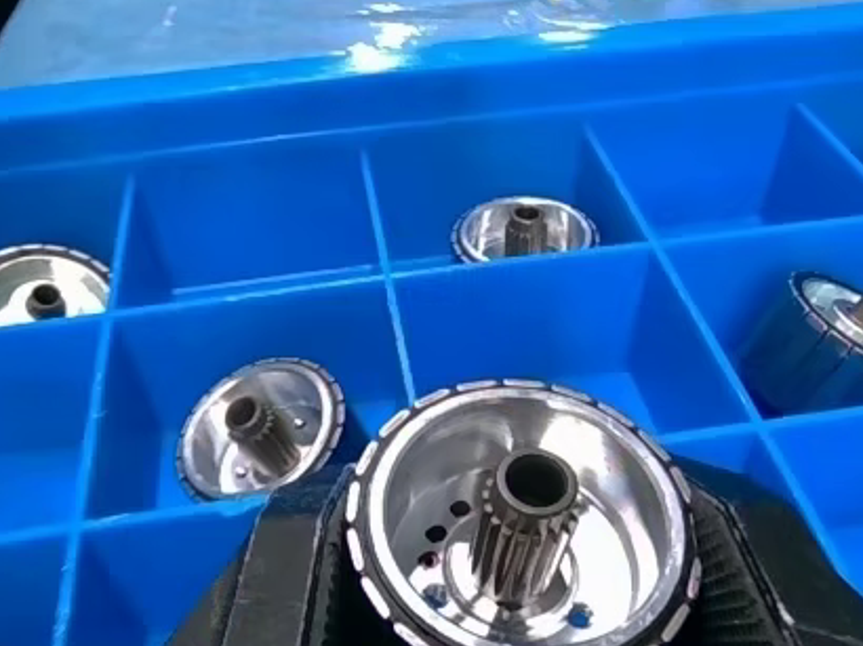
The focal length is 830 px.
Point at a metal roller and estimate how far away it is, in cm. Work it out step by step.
Location: (518, 533)
Edges: (365, 588), (690, 540)
Size in pixels = √((690 − 365)² + (588 − 540)²) = 329 px
Real size ≈ 3.2 cm
Depth = focal length × real size ÷ size in pixels = 830 × 3.2 ÷ 329 = 8.1 cm
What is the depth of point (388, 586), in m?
0.078
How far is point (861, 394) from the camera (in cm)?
15.7
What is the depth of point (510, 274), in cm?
16.6
